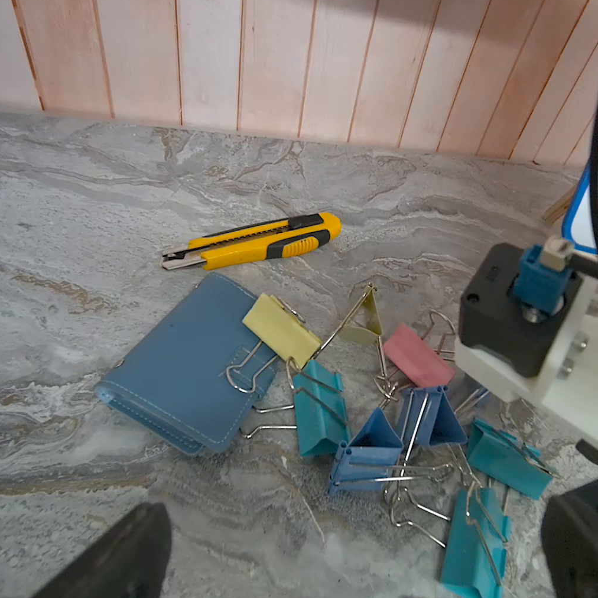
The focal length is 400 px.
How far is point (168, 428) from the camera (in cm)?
21.6
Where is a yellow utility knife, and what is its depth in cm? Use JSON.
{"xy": [252, 240], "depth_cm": 32.1}
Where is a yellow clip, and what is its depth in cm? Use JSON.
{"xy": [281, 326], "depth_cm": 26.1}
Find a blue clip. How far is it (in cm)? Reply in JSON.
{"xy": [367, 452], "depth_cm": 20.2}
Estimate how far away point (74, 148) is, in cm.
36.6
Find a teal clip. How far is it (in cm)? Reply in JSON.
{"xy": [474, 546], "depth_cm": 21.5}
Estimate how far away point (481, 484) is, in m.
0.26
